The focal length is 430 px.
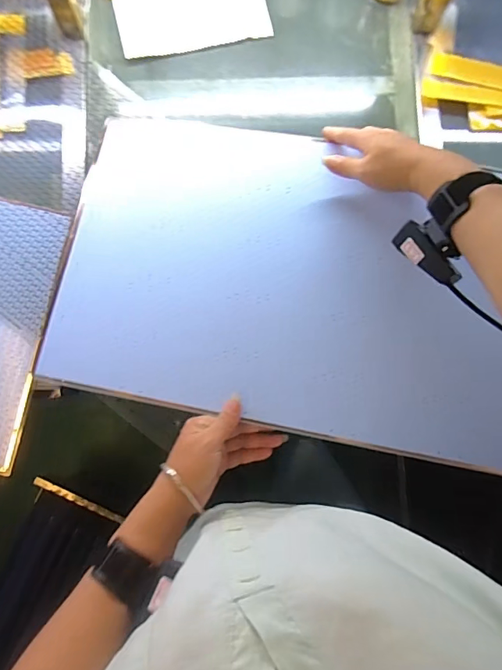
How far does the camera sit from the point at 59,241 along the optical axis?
1.890 ft

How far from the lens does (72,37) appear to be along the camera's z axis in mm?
598

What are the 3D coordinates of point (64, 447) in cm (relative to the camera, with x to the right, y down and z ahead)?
(-58.8, 35.5, 133.8)

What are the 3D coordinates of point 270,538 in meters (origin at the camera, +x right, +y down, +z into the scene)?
(0.015, 0.165, 0.350)

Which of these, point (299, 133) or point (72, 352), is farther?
point (299, 133)

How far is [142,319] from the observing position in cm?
49.7

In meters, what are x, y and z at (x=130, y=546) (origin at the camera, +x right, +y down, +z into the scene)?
(-0.109, 0.190, 0.383)

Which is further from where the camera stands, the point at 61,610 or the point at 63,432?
the point at 63,432

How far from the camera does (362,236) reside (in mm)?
509

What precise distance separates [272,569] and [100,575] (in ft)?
0.574

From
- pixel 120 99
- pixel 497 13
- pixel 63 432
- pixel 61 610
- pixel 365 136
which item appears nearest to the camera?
pixel 61 610

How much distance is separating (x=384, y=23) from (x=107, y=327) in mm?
595

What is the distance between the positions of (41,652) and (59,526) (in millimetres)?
709

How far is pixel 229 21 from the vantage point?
62.7cm

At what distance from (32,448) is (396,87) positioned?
4.265 ft

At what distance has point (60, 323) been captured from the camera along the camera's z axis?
0.500 m

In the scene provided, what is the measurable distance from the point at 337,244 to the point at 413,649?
39.0cm

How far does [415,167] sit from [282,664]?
0.406 meters

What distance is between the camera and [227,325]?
1.598ft

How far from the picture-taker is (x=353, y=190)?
531 millimetres

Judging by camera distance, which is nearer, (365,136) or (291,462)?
(365,136)

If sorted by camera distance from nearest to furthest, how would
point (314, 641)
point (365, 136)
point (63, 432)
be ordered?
point (314, 641) → point (365, 136) → point (63, 432)

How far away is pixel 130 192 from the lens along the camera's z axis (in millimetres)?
534
